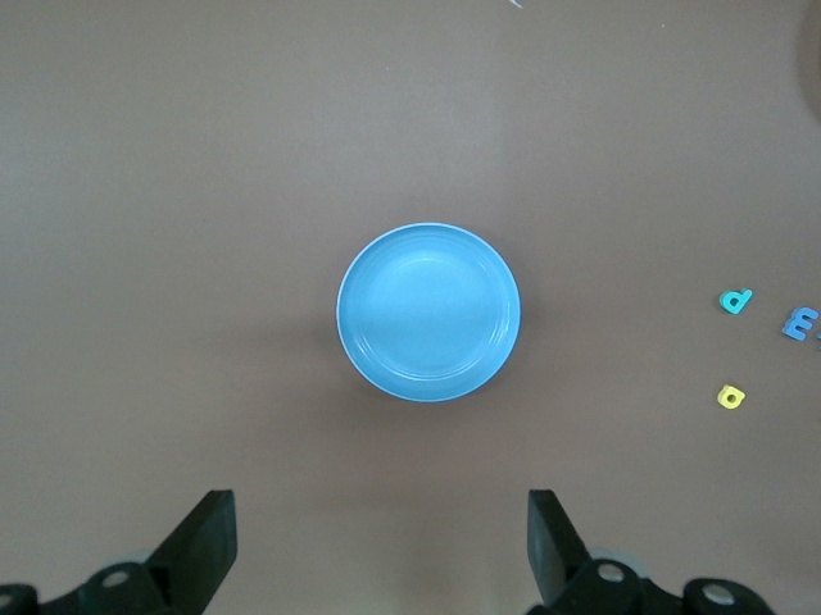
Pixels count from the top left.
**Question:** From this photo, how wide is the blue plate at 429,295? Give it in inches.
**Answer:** roughly 7.7 inches

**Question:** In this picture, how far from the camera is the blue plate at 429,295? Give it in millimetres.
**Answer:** roughly 550 millimetres

